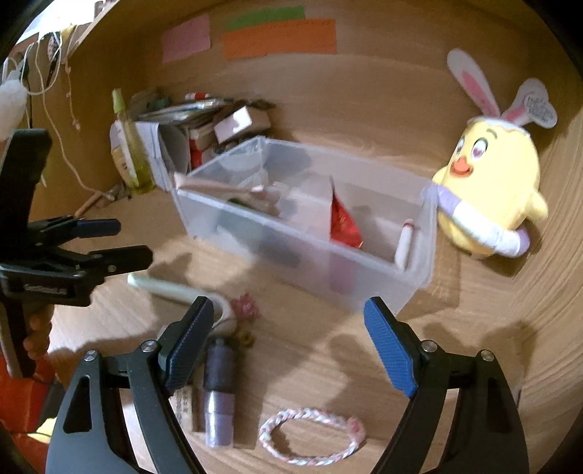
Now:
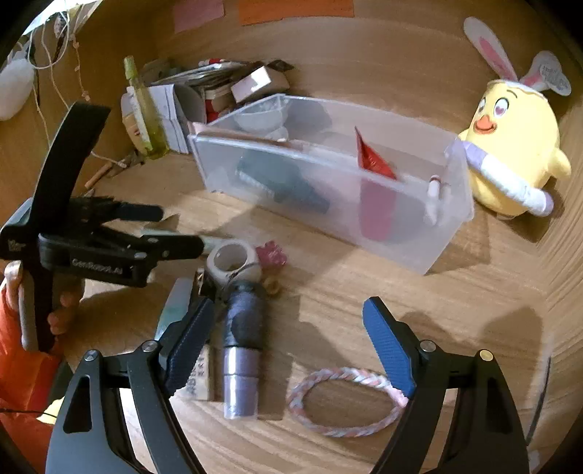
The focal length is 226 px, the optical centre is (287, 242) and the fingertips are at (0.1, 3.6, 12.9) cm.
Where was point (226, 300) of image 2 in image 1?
[205, 349]
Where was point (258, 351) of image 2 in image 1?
[233, 394]
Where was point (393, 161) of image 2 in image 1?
[367, 204]
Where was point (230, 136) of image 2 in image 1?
[209, 188]
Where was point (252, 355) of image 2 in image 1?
[228, 398]
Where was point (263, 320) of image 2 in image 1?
[237, 368]
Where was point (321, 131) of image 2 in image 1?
[300, 172]
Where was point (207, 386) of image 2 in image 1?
[191, 419]
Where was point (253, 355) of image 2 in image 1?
[228, 397]
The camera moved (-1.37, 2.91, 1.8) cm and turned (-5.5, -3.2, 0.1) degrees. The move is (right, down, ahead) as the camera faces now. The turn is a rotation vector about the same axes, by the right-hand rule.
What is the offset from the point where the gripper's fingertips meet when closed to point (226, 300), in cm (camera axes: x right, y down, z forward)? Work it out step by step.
Same point in image 1: (205, 349)
Lens distortion: too large to triangulate
Estimated depth ≈ 15.1 cm
Right of the camera ≈ -4.2 cm
Down from the camera ≈ 4.1 cm
From the fingertips = (right, down, depth) - fingertips = (-4.2, 4.1, 15.1) - (0.1, 3.6, 12.9) = (-4.3, 0.5, 2.2) cm
Between the fingers? no
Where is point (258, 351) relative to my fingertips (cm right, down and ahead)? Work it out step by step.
Same point in image 1: (233, 394)
Lens distortion: too large to triangulate
Estimated depth ≈ 12.2 cm
Right of the camera ≈ -1.7 cm
Down from the camera ≈ 6.5 cm
From the fingertips = (right, down, depth) - fingertips = (-1.7, 6.5, 12.2) - (0.1, 3.6, 12.9) = (-1.8, 2.9, -0.7) cm
Between the fingers? no
